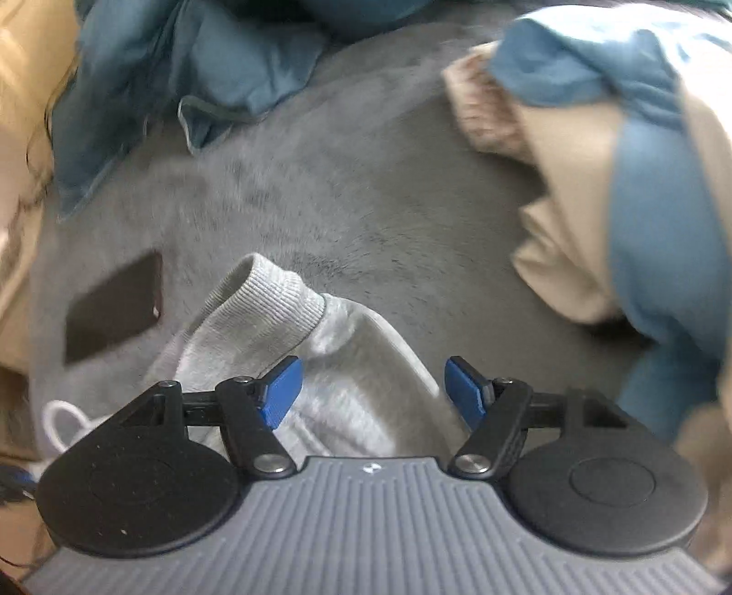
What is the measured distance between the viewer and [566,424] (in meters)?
0.067

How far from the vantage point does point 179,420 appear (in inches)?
2.71

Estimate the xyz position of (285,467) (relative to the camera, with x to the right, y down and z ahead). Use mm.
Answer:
(-16, 33, 58)

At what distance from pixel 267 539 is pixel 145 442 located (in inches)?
1.43

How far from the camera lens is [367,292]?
0.724 feet

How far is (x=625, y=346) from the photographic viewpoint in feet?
0.536

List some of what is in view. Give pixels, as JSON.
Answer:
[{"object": "dark phone", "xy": [114, 306]}]

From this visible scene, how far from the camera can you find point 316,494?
0.169 feet

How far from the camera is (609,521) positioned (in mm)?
37

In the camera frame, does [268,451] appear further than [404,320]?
No

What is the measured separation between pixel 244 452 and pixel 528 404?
72mm

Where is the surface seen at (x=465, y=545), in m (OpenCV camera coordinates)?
(0.014, 0.038, 0.040)

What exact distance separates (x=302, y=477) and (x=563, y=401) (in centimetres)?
7.0

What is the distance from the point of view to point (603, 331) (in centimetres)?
17.2

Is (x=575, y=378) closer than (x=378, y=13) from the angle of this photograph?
Yes

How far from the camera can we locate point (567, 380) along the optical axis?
0.170 m

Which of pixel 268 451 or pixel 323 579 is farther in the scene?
pixel 268 451

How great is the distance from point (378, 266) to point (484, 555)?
0.197 metres
